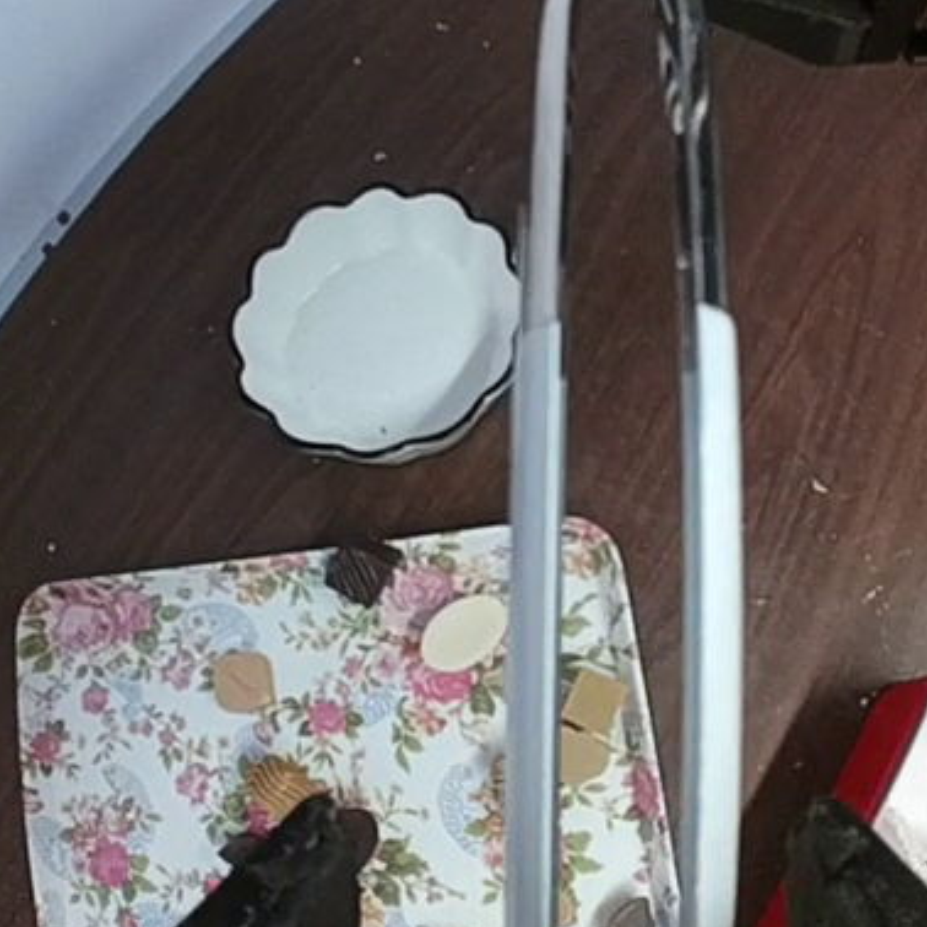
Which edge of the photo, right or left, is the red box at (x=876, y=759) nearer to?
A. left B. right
B.
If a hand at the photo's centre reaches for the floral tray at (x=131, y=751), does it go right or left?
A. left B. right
A.
